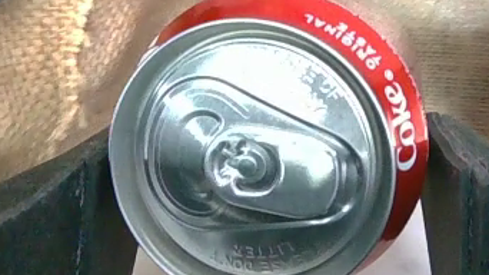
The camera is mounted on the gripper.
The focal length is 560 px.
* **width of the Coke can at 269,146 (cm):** 6.1
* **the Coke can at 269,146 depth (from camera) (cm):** 10.2
